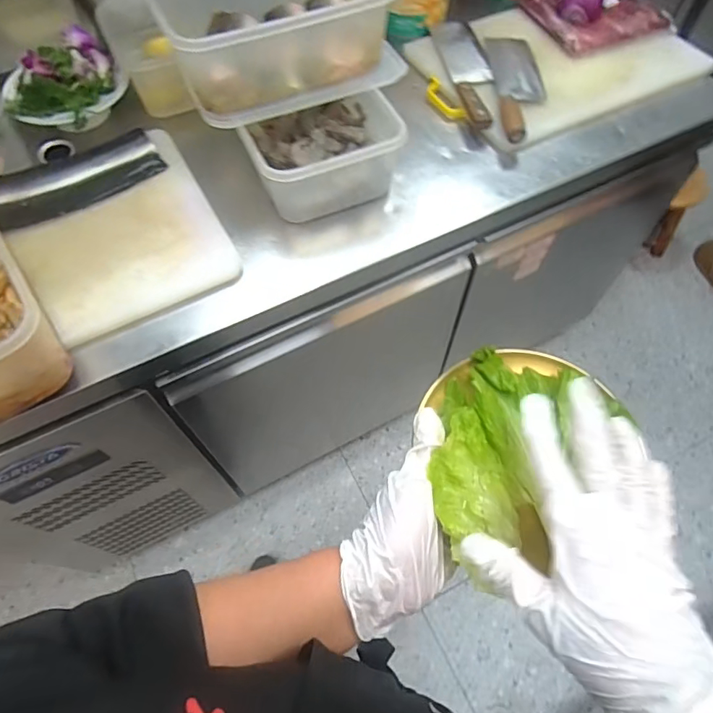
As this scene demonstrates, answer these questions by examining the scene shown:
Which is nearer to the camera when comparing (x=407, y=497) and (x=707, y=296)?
(x=407, y=497)

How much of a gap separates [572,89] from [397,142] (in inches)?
15.97

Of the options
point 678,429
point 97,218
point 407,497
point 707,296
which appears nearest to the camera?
point 407,497

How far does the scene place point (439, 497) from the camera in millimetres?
333

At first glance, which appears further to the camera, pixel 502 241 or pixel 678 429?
pixel 678 429

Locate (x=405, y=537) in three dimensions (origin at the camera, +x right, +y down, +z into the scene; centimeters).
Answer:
(3.1, 11.5, 31.4)

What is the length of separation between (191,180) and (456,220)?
0.405 metres

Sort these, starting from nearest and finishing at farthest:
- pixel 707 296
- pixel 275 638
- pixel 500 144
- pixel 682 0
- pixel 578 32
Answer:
pixel 275 638
pixel 500 144
pixel 578 32
pixel 682 0
pixel 707 296

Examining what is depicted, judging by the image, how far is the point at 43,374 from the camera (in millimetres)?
539

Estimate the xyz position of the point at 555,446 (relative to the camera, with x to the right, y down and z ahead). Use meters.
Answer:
(0.127, 0.057, 0.316)

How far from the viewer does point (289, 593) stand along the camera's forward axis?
30.1cm

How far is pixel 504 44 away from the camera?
0.924 meters

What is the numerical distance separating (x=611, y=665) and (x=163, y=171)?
2.584ft

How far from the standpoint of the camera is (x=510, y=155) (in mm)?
813

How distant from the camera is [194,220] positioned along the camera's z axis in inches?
27.95

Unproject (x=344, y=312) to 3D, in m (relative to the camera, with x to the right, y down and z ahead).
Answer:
(-0.019, -0.071, 0.787)

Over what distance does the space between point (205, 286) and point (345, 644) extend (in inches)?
19.94

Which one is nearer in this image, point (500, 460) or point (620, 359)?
point (500, 460)

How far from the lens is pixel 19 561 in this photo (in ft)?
4.113

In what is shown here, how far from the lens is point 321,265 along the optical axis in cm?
71.1

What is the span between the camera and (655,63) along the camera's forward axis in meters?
0.906

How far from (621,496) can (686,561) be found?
1.278 metres

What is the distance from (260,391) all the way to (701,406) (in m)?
1.302
